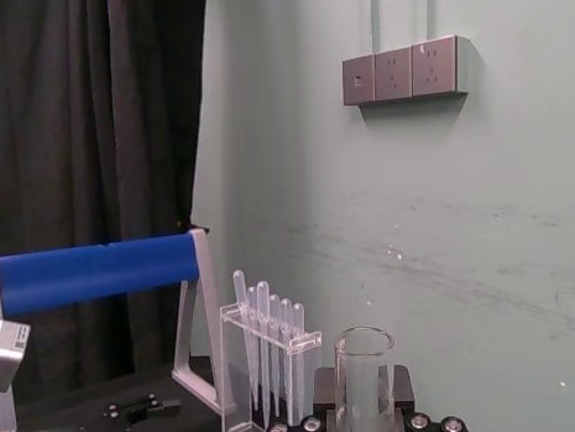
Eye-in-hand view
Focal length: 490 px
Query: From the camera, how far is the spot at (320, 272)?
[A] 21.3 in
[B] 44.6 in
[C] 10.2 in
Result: [B]
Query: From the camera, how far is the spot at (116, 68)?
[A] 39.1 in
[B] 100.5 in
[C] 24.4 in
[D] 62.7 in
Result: [A]
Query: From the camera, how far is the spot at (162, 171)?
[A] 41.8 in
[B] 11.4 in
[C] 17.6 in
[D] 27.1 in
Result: [A]
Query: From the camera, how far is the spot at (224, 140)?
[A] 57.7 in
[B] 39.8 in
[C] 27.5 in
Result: [A]
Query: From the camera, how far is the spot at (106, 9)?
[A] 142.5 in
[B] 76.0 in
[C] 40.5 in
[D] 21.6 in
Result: [C]
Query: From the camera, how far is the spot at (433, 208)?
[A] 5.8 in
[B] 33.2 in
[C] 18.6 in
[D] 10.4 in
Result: [B]
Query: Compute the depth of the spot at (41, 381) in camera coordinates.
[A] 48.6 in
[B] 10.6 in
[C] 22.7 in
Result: [A]
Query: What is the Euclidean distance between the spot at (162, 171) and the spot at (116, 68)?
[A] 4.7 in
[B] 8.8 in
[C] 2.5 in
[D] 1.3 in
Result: [B]
